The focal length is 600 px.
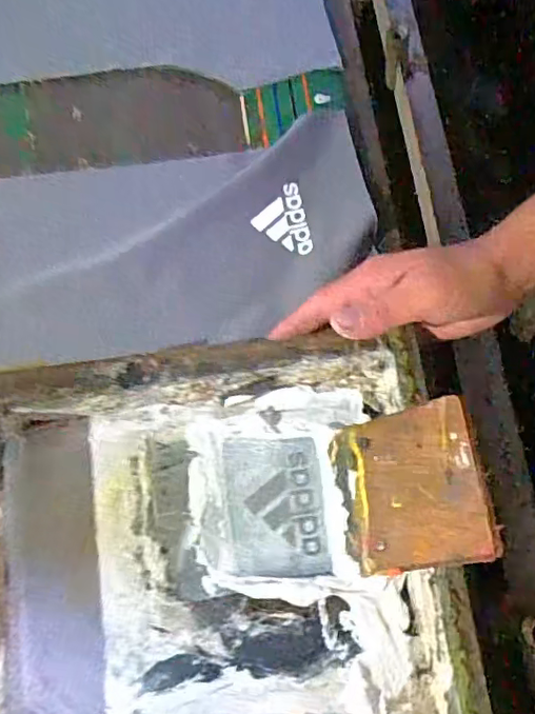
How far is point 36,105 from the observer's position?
622mm

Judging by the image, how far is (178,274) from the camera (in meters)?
0.556

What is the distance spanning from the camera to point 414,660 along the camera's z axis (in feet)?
1.282

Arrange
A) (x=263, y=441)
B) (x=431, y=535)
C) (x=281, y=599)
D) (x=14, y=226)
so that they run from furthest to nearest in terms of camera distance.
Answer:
(x=14, y=226)
(x=263, y=441)
(x=281, y=599)
(x=431, y=535)

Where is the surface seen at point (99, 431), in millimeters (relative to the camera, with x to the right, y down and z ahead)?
(-120, 54, 446)

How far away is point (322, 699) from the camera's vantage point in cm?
38.0

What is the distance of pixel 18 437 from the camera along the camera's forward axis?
41.4 cm

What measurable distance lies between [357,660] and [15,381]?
0.291 meters

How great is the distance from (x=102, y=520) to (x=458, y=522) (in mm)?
239

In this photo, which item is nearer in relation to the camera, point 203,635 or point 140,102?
point 203,635

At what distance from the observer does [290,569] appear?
1.347 ft

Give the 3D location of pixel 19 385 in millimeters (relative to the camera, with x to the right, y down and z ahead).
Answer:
(-160, 20, 409)

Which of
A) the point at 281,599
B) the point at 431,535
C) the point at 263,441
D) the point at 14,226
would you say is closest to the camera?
the point at 431,535

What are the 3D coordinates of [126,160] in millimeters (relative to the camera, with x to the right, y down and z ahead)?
(-132, -185, 602)

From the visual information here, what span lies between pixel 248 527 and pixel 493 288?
23.2 centimetres

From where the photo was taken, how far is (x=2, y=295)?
562 millimetres

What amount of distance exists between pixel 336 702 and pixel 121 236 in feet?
1.396

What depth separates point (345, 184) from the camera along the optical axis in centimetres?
56.4

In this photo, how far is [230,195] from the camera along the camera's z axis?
0.573 metres

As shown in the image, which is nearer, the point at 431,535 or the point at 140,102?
the point at 431,535

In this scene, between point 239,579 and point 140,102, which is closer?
point 239,579

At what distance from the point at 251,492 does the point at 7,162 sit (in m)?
0.411

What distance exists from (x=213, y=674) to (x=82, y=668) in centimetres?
8.2
